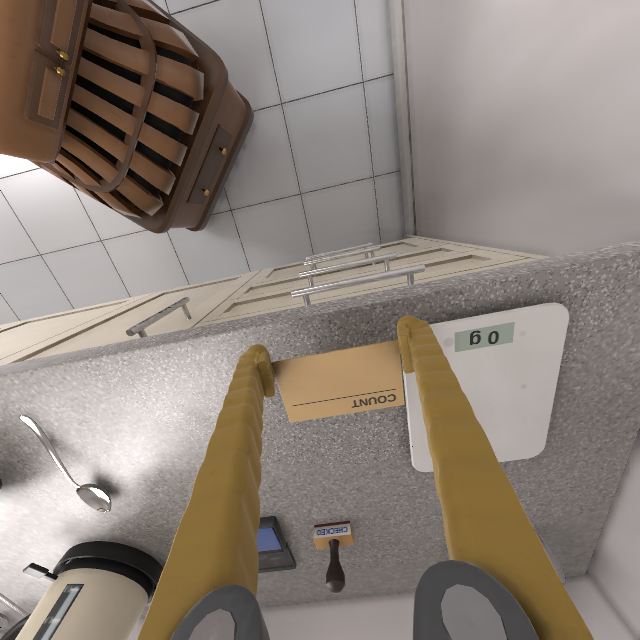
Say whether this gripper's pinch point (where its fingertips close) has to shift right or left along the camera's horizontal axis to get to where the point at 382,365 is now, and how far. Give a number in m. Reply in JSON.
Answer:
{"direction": "right", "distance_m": 0.046}

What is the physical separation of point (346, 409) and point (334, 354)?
0.217 ft

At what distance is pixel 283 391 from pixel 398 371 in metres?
0.114

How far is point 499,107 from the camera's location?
466 mm

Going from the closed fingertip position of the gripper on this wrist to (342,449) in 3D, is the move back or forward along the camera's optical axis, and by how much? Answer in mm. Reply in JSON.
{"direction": "forward", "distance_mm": 110}

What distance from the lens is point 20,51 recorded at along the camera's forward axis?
0.362m

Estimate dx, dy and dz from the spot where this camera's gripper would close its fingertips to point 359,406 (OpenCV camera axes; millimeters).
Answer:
(27, 59, 17)

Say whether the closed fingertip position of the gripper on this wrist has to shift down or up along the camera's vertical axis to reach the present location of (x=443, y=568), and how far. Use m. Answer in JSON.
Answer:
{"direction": "down", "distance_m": 0.018}

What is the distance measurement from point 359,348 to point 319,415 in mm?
87

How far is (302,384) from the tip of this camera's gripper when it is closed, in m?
0.046

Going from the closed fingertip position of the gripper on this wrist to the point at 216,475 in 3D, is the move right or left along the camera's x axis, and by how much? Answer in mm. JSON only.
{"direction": "left", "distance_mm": 50}

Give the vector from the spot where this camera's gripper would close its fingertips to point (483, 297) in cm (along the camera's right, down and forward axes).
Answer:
(16.0, -5.3, 2.7)

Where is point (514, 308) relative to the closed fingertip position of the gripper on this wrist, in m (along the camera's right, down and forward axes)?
(0.196, -0.042, 0.031)

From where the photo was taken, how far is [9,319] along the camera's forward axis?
1.253 m

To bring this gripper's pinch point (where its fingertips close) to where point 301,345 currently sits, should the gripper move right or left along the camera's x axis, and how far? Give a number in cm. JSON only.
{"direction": "left", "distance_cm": 3.4}

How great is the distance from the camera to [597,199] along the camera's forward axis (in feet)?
1.090

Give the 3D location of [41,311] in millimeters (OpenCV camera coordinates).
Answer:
(-1411, -43, 1237)

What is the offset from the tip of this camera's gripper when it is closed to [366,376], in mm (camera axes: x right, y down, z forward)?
(32, 25, 4)

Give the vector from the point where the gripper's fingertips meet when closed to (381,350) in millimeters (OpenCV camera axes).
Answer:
(44, -1, -7)

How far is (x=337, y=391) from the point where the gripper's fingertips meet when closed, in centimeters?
4.3
